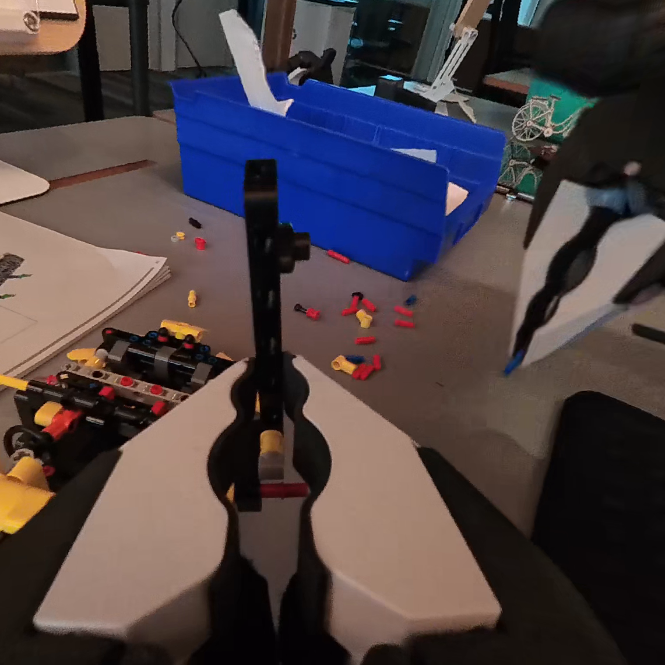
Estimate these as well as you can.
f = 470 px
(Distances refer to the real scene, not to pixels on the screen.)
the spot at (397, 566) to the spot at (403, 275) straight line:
39.3 cm.
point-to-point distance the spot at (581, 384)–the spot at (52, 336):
37.2 cm.
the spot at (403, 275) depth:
45.0 cm.
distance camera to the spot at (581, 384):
37.1 cm.
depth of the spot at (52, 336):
28.0 cm.
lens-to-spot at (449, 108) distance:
137.7 cm.
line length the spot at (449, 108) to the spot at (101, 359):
133.7 cm.
